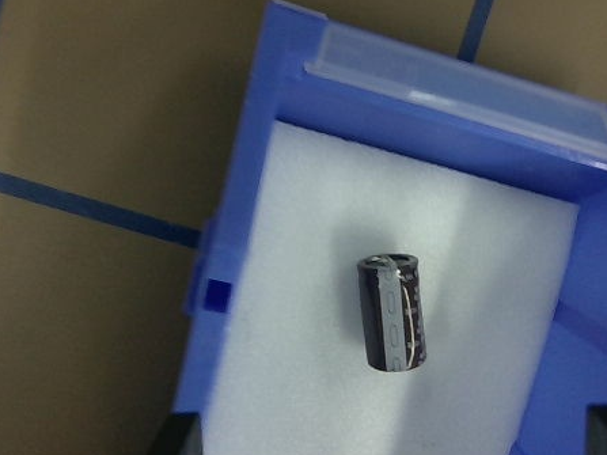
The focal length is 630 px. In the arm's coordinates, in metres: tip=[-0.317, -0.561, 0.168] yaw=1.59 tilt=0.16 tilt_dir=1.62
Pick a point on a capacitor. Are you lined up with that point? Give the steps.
Capacitor: pixel (391, 315)
Spot straight below the gripper: (318, 280)
Offset right in the picture ≈ 0.033 m
Offset up in the picture ≈ -0.014 m
Picture right, in the arm's axes = (cos(yaw), sin(yaw)) = (cos(1.59), sin(1.59)) = (-0.019, 1.000)
Picture up, in the arm's axes = (-sin(yaw), cos(yaw)) = (-1.000, -0.019)
Move = offset right × picture right + offset up × picture up = 0.033 × (-0.019, 1.000) + (-0.014) × (-1.000, -0.019) = (0.013, 0.033) m
Target = tip + move = (-0.317, -0.561) + (0.013, 0.033) = (-0.304, -0.528) m
Distance to move = √(0.013² + 0.033²) = 0.035 m
Lined up (within 0.02 m)? 0.035 ≥ 0.02, so no
